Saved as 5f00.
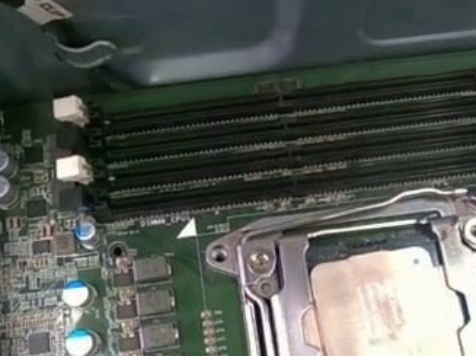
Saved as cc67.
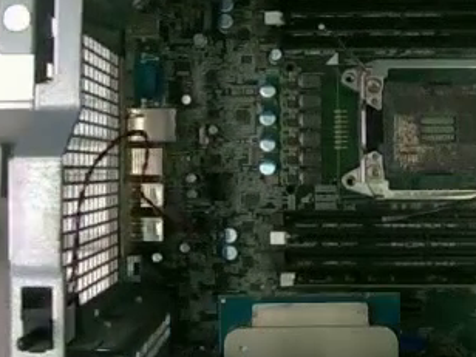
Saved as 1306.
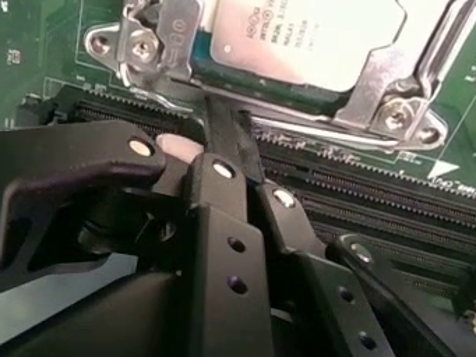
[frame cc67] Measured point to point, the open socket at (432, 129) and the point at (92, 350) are 204 mm apart.
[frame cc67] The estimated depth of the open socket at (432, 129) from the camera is 324 mm.
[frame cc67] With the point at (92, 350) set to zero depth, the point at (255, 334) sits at -85 mm.
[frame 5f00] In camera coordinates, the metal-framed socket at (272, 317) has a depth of 173 mm.
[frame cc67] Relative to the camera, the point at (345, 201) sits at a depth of 330 mm.
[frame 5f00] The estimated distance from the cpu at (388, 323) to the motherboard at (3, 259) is 124 mm.
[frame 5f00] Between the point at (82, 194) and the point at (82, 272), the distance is 28 mm.
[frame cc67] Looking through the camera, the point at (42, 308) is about 191 mm away.
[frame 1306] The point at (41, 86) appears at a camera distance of 162 mm.
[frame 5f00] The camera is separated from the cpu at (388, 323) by 170 mm.
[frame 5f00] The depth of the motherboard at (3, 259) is 186 mm.
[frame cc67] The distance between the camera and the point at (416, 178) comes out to 326 mm.
